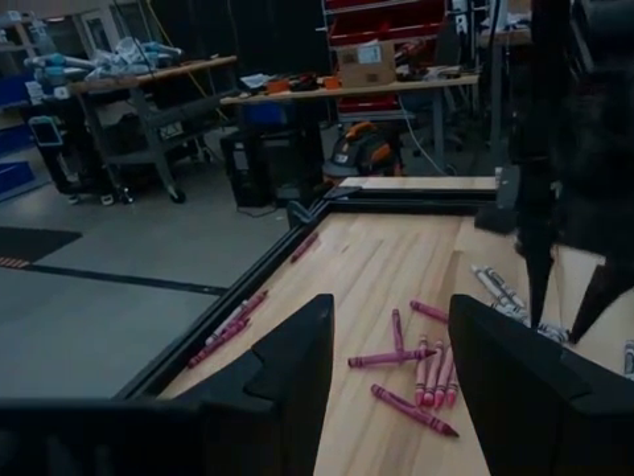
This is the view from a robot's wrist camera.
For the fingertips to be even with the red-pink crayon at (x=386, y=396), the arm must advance 22.8 cm.
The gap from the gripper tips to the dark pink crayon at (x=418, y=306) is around 41.1 cm.
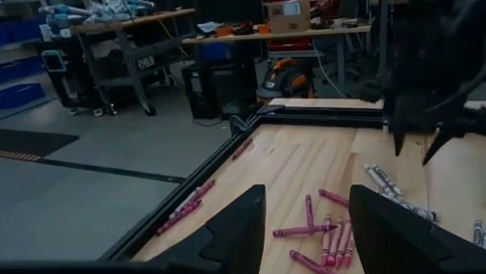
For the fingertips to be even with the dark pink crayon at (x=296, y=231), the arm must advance 27.6 cm.
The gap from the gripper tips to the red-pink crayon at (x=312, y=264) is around 30.6 cm.
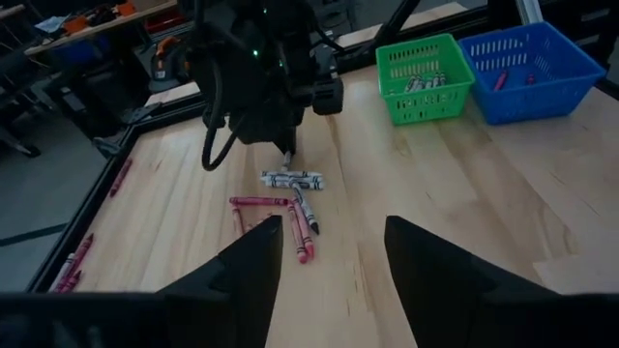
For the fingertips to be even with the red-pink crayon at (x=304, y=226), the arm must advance 21.3 cm.
